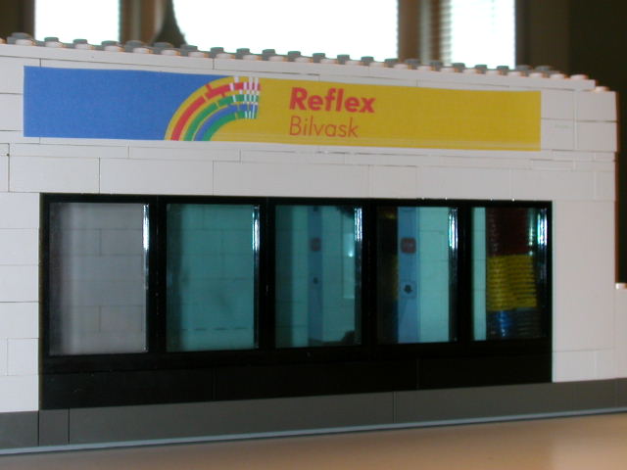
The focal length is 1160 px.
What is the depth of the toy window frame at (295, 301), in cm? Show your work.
Edges: (41, 298), (550, 298)
Physical size ≈ 15.0 cm
Apparent size = 550 - 41 = 509 px
Depth = focal length × physical size / apparent size = 1160 × 15.0 / 509 = 34.2 cm
